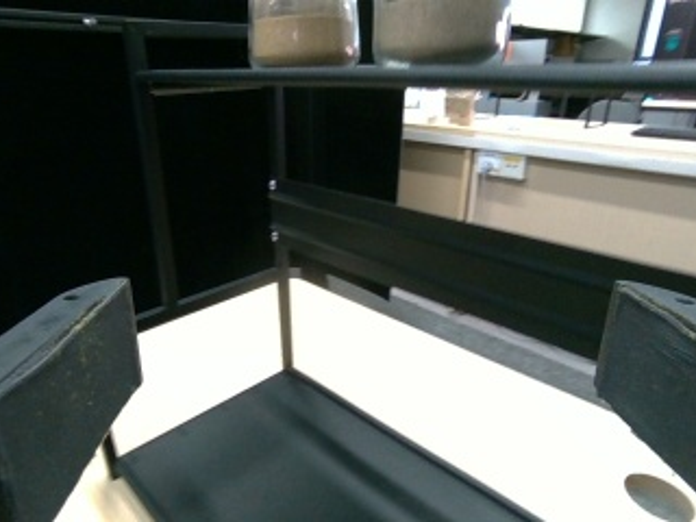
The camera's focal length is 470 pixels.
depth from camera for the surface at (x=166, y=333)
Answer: 590 millimeters
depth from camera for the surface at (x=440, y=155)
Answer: 1773 millimeters
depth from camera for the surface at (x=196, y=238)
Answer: 1445 millimeters
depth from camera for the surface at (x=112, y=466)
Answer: 383 millimeters
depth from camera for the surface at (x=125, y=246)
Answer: 1299 millimeters
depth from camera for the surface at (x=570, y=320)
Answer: 263 millimeters
